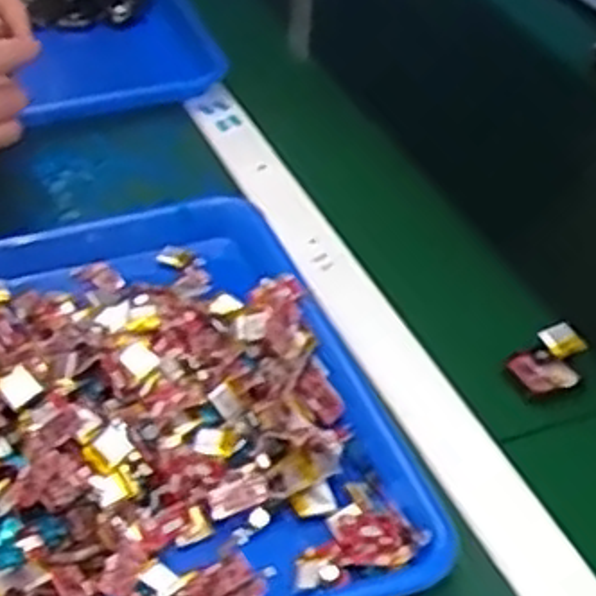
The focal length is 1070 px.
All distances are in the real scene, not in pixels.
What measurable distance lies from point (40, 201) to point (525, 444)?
373 millimetres

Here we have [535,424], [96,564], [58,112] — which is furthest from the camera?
[58,112]

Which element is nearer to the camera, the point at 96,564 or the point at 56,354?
the point at 96,564

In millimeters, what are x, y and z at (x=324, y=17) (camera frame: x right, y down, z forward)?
(34, -376, 1435)

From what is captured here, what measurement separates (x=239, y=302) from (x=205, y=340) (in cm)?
5.3

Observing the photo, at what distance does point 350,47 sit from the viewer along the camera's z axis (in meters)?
1.42

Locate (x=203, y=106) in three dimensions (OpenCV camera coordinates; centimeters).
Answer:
(-7.5, -15.3, 84.9)

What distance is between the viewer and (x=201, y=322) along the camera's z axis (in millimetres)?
609

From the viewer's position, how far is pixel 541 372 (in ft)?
2.09

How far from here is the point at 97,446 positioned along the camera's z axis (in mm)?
530

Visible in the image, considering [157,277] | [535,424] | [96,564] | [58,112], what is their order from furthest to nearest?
1. [58,112]
2. [157,277]
3. [535,424]
4. [96,564]

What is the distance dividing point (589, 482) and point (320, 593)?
0.18m

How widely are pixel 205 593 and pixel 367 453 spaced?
134 millimetres

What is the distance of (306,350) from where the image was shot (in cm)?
62.1

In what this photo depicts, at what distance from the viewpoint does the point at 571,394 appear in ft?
2.07

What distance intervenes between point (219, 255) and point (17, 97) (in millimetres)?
166

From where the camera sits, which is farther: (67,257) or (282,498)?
(67,257)

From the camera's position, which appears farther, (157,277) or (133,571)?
(157,277)

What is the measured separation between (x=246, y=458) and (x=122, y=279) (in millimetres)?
193

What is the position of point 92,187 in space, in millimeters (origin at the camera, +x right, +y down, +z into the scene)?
(-150, -81, 772)

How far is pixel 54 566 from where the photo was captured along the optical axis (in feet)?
1.64

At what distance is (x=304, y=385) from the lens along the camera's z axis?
1.942 feet

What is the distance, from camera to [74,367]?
58.0cm
